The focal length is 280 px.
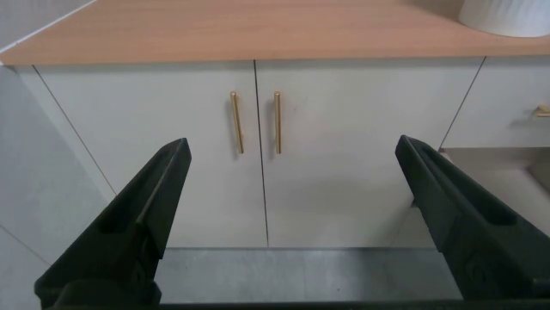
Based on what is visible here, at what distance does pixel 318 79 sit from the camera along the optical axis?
513 millimetres

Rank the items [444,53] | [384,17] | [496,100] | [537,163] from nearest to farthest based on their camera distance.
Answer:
1. [444,53]
2. [496,100]
3. [384,17]
4. [537,163]

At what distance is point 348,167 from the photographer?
682 millimetres

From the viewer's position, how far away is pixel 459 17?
1.830 feet

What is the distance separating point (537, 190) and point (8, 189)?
1.25 m

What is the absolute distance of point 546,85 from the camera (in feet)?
1.74

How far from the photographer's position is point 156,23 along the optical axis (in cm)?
58.3

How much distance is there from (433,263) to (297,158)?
2.431 feet

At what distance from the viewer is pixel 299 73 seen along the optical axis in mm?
504

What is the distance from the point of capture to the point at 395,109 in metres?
0.56

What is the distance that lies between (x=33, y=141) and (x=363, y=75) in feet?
2.12

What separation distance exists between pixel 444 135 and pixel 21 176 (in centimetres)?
86.1

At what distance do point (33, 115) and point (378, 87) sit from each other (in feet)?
2.20

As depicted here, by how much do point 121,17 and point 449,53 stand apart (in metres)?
0.68

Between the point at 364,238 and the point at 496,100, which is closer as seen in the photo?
the point at 496,100

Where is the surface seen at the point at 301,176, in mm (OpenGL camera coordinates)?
(66, -45, -702)

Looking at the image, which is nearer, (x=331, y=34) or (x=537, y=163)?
(x=331, y=34)

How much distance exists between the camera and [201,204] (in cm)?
77.5

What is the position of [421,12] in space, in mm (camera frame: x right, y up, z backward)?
(355, 355, -668)

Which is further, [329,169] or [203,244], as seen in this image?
[203,244]

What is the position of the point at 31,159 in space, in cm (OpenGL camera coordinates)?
(-47.4, -0.1, -53.5)

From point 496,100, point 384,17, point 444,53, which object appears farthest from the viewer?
point 384,17

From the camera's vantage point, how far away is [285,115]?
0.57 metres
